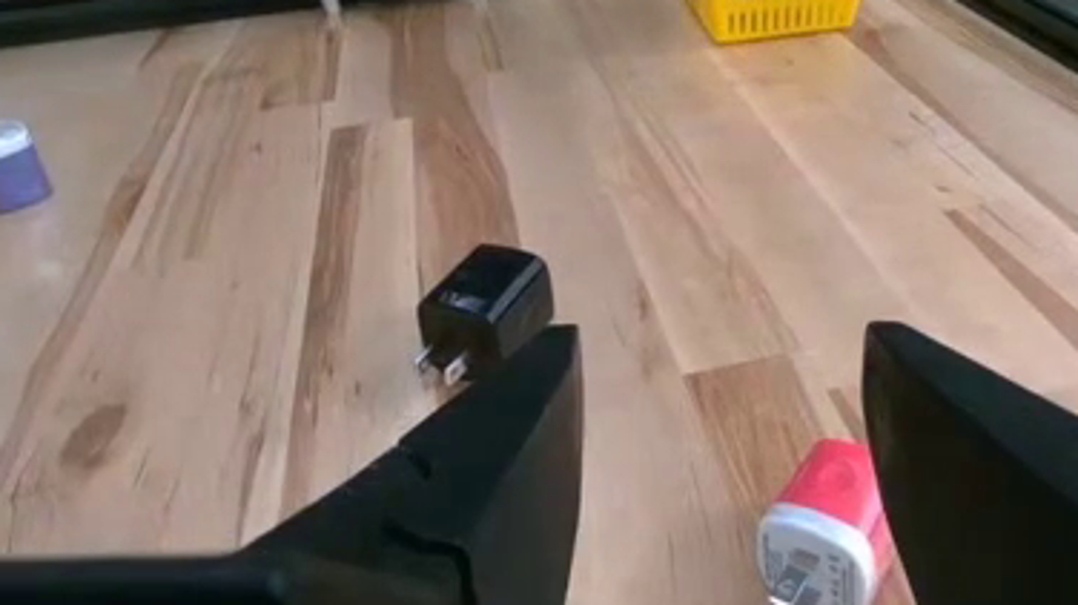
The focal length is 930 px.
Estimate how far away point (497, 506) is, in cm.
6.6
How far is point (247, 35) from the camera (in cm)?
68.5
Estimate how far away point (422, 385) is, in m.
0.33
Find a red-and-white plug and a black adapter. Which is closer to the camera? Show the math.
Red-and-white plug: pixel (821, 537), depth ≈ 22.1 cm
Black adapter: pixel (480, 305), depth ≈ 31.2 cm
Compare the depths: 22.1 < 31.2
Closer to the camera: red-and-white plug
